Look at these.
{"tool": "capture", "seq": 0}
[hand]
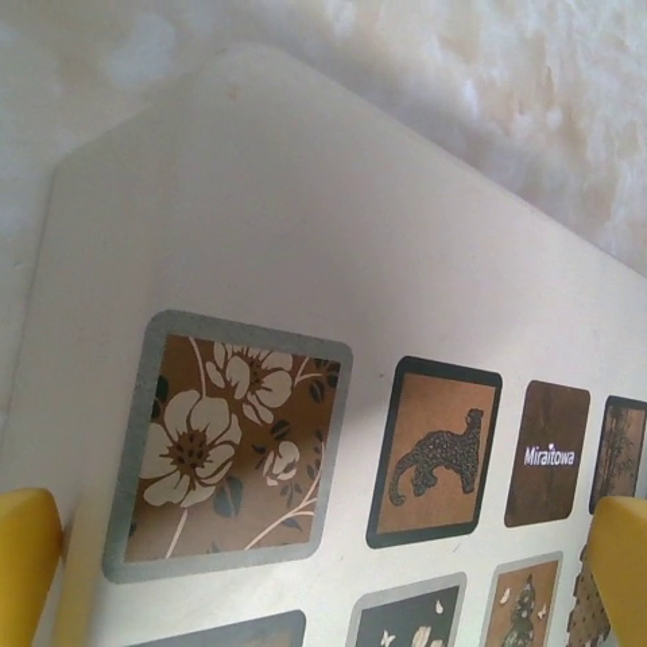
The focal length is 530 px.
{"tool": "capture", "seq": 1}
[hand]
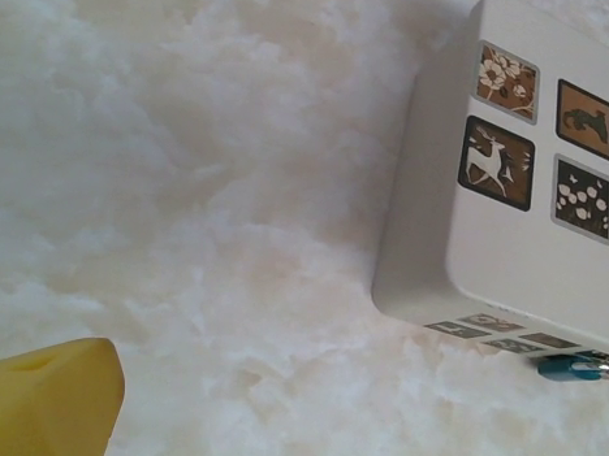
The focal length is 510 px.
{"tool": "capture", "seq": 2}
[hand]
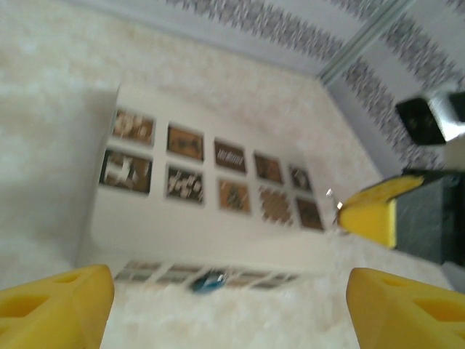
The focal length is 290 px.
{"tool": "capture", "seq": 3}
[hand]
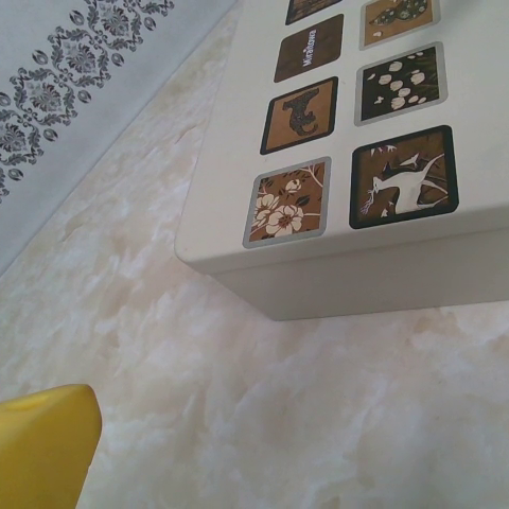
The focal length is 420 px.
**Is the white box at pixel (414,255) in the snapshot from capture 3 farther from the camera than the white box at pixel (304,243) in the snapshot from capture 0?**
yes

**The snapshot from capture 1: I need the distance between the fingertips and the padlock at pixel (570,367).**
0.224 m

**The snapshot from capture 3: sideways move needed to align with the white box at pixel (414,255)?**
right 0.043 m

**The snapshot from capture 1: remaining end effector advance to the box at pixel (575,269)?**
0.126 m

